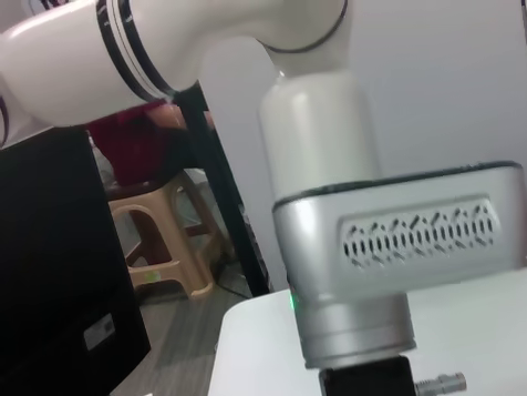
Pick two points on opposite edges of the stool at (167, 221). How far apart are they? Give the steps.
Real size ≈ 43.4 cm
Endpoints: (155, 180), (189, 296)
Apparent size = sqrt((189 - 155)^2 + (296 - 180)^2) = 121 px
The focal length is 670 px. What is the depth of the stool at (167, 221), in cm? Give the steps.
Distance = focal length * real size / apparent size = 670 * 43.4 / 121 = 240.3 cm
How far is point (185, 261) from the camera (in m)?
2.410
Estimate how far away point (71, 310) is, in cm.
82.0
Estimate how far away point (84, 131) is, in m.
0.798
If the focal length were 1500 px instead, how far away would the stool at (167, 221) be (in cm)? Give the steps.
Distance = focal length * real size / apparent size = 1500 * 43.4 / 121 = 538.0 cm
